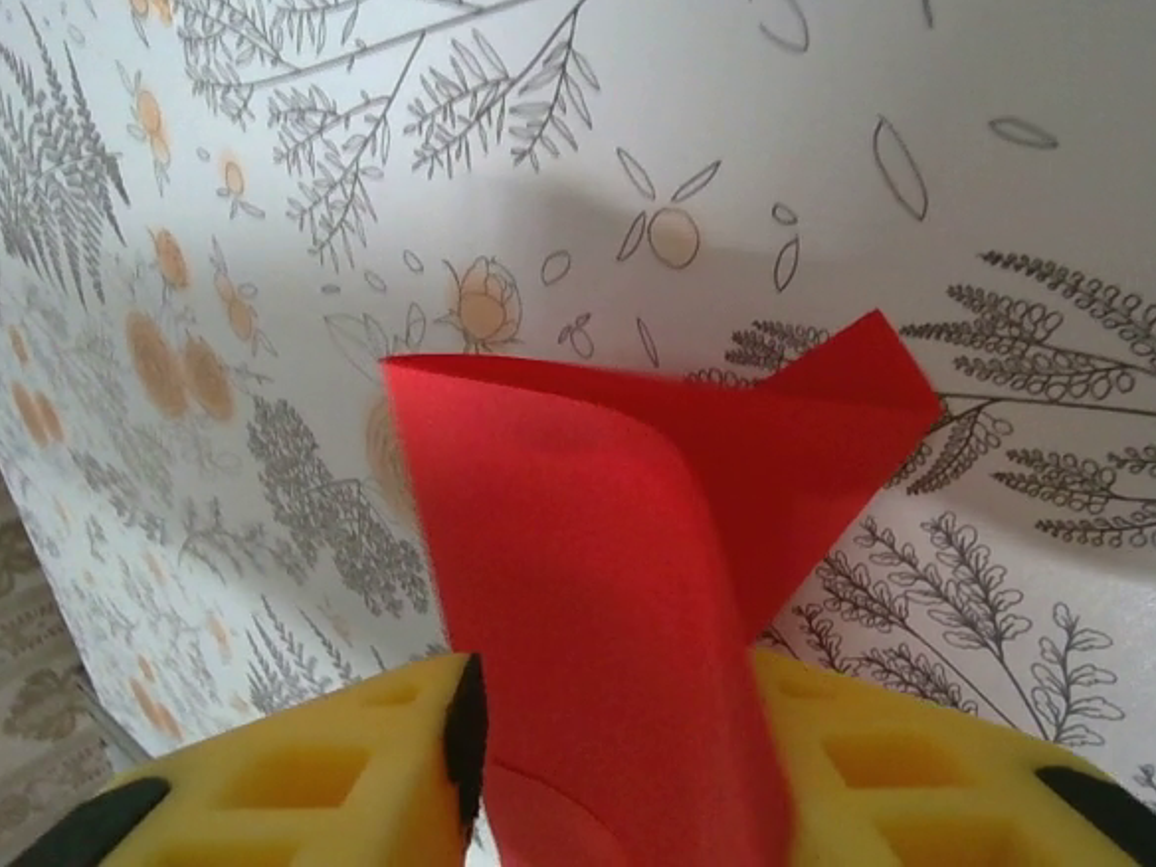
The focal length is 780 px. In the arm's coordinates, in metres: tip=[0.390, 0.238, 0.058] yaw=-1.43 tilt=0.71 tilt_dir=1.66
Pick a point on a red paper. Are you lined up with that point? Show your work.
Red paper: at (602, 571)
Where the gripper would land if lowered vertically: (741, 555)
Offset right in the picture ~ -0.024 m
Offset up in the picture ~ -0.013 m
Picture right, in the arm's axes = (cos(yaw), sin(yaw)) = (cos(-1.43), sin(-1.43)) = (0.140, -0.990)
Picture up, in the arm's axes = (-sin(yaw), cos(yaw)) = (0.990, 0.140)
Move = offset right * picture right + offset up * picture up = -0.024 * (0.140, -0.990) + (-0.013) * (0.990, 0.140) = (-0.016, 0.022) m
Goal = tip + move = (0.390, 0.238) + (-0.016, 0.022) = (0.374, 0.260) m
Distance to move = sqrt((-0.016)**2 + 0.022**2) = 0.027 m
Lined up (within 0.02 m)? 0.027 >= 0.02, so no
